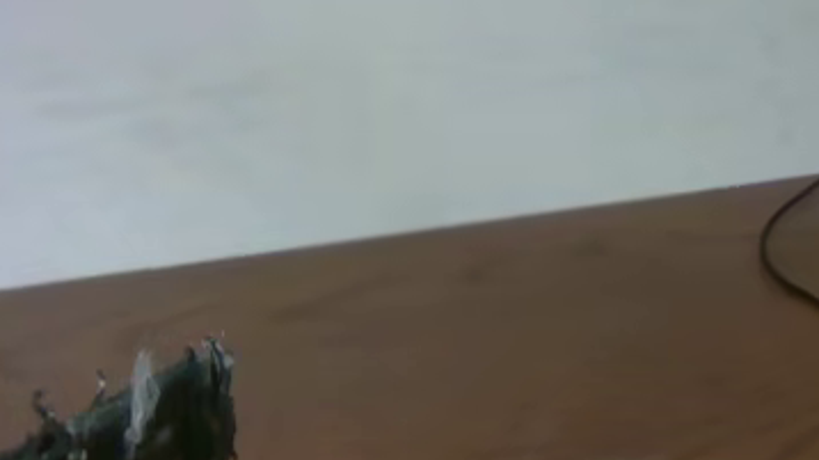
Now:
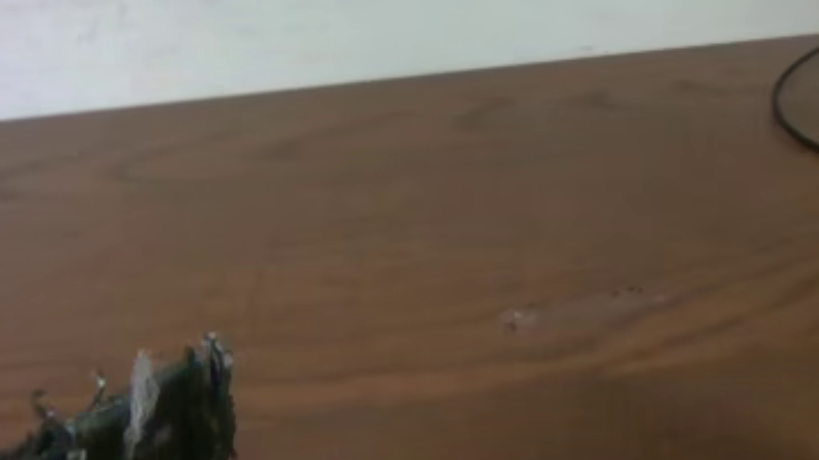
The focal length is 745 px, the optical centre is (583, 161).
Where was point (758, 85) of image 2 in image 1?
[747, 232]
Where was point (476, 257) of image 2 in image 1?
[480, 421]
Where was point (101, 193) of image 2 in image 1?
[113, 362]
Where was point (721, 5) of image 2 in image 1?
[707, 154]
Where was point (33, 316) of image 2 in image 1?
out of view
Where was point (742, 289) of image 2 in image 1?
[739, 447]
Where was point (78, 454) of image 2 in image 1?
on the gripper
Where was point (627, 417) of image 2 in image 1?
out of view
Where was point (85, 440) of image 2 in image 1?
on the gripper
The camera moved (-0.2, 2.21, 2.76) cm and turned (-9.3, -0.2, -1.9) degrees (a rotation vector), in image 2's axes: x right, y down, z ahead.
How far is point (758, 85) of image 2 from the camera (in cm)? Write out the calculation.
Match in image 1: (747, 232)
Lens distortion: small
Without the rotation = (747, 232) rotated by (9.3, 0.2, 1.9) degrees = (749, 116)
Disparity in y = 116 − 85 = 31 px
Pixels from centre = 116 − 161 = -45 px
Depth = (focal length × move down − pixels from centre × move ahead) ÷ disparity = (745 × 2.21 − (-45) × 2.76) ÷ 31 = (1646.45 − (-124.2)) ÷ 31 = 1770.65 ÷ 31 = 57.1 cm
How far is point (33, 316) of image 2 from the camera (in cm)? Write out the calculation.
Match in image 1: out of view, so can't triangulate
Depth by eye ≈ 37.7 cm
